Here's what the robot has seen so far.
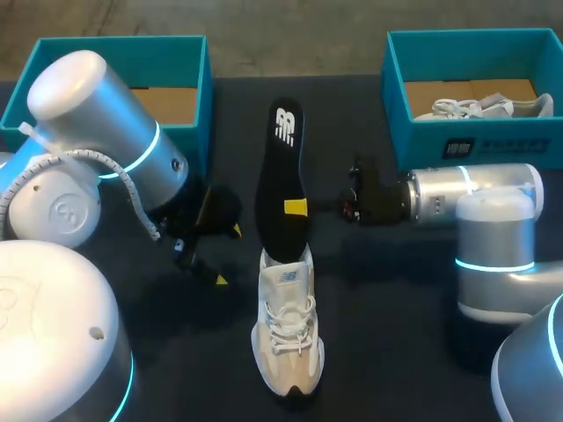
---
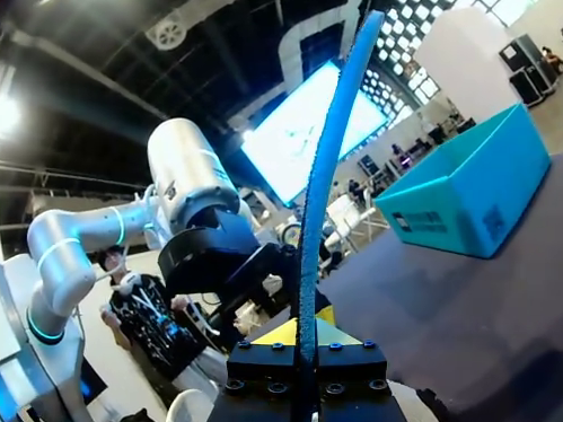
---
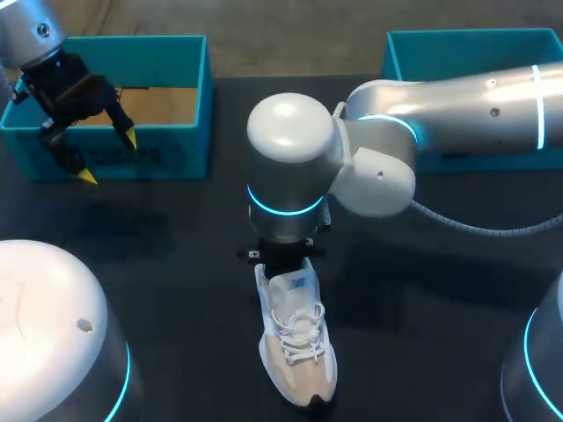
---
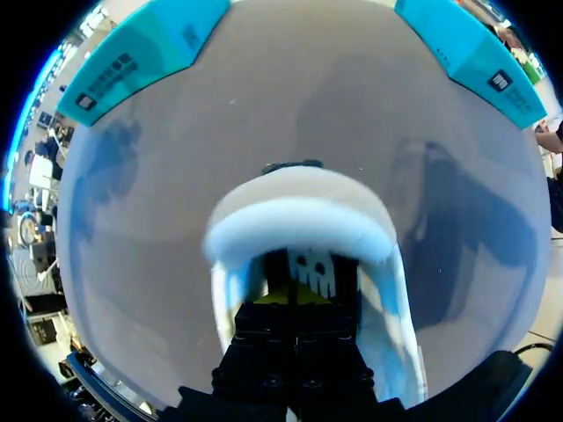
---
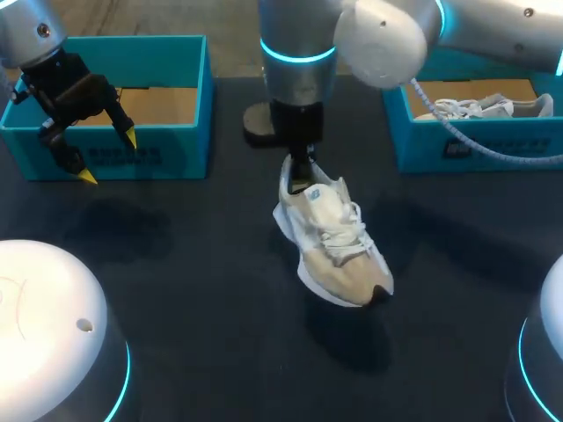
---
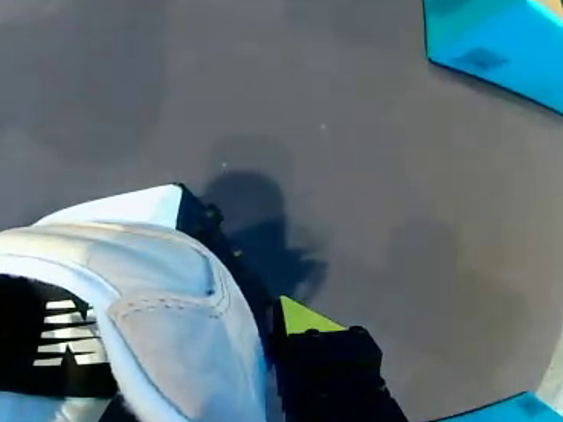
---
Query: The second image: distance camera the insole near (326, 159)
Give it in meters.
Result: 0.08 m
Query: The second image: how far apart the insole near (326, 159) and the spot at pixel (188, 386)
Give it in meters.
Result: 1.57 m
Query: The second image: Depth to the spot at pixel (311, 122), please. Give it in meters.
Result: 1.67 m
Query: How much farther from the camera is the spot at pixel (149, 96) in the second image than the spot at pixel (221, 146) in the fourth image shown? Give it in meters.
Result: 3.92 m
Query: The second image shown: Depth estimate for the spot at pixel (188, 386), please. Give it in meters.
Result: 1.07 m
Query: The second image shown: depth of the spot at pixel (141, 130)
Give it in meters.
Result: 4.55 m
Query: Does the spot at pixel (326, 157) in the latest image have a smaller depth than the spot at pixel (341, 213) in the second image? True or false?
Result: True
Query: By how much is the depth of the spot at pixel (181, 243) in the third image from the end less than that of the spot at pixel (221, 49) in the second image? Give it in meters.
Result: 3.96 m
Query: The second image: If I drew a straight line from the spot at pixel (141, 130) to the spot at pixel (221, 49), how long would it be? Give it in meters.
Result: 2.48 m
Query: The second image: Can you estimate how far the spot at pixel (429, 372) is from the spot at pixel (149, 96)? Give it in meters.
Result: 5.59 m
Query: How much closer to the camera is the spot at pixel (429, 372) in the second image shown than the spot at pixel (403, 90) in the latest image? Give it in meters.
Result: 0.09 m
